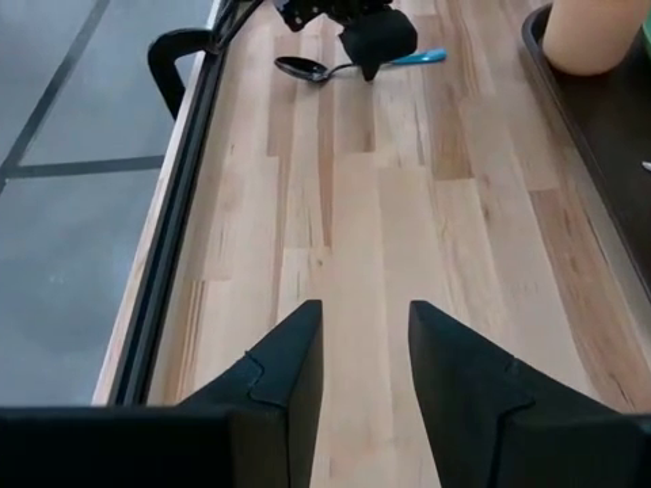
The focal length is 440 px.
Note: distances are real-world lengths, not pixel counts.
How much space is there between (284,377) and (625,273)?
364 mm

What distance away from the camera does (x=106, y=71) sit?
7.535 feet

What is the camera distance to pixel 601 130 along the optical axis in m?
0.417

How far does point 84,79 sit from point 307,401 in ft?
8.798

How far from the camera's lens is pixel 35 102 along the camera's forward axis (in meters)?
2.223

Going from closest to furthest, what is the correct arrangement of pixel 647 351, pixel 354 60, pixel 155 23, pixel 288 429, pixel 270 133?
pixel 288 429, pixel 647 351, pixel 354 60, pixel 270 133, pixel 155 23

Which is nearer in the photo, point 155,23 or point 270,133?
point 270,133

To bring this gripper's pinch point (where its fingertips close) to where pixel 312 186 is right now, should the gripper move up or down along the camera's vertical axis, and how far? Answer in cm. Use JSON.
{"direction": "up", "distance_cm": 7.7}

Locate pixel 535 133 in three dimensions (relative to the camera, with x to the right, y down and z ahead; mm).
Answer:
(209, -110, 434)

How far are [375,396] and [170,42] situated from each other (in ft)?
1.565

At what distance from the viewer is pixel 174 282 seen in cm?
38.9

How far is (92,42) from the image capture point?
248.9cm

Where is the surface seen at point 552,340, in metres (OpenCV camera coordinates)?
(0.166, 0.071, 0.316)

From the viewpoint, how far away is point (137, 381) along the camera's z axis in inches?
12.93

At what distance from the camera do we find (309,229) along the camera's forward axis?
15.86 inches

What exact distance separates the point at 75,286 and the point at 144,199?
0.403 m

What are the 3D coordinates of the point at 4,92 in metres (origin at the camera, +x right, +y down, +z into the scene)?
(-1.682, -0.793, 2.315)

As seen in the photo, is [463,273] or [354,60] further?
[354,60]

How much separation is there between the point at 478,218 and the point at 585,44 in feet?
0.725

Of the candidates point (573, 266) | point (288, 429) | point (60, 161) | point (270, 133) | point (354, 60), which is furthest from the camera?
point (60, 161)

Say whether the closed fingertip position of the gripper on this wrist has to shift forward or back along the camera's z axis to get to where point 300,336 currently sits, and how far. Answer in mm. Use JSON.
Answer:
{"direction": "back", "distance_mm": 26}

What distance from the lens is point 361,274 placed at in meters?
0.370

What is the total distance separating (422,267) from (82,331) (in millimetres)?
1372

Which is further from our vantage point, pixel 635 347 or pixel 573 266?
pixel 573 266

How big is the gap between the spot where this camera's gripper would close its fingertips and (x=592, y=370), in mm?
268

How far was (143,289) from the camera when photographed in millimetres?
372

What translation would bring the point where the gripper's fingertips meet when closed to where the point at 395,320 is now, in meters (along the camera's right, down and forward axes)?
(0.043, 0.040, 0.233)
